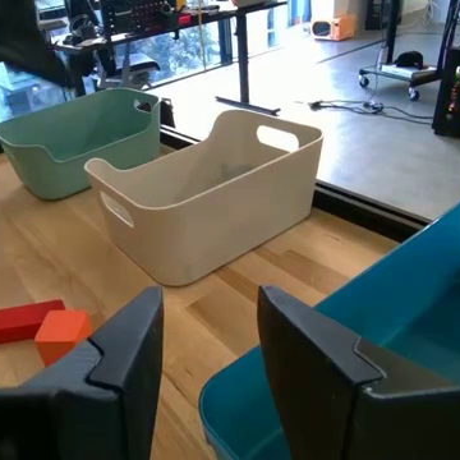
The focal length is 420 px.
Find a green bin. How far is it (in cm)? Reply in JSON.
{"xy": [104, 125], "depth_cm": 64.7}
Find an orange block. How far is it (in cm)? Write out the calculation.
Location: (67, 327)
Endpoints: (37, 348), (85, 312)
Apparent span = √((85 - 37)² + (348 - 312)²) = 60 px
Actual span ≈ 3.9 cm
Distance = focal length · actual span / apparent span = 420 · 3.9 / 60 = 27.3 cm
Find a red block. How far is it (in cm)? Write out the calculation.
Location: (9, 325)
Endpoints: (10, 309), (15, 340)
Apparent span = √((15 - 10)² + (340 - 309)²) = 31 px
Actual span ≈ 2.5 cm
Distance = focal length · actual span / apparent span = 420 · 2.5 / 31 = 33.9 cm
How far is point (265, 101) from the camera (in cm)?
339.9
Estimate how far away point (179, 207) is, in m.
0.298
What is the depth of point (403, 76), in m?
3.057
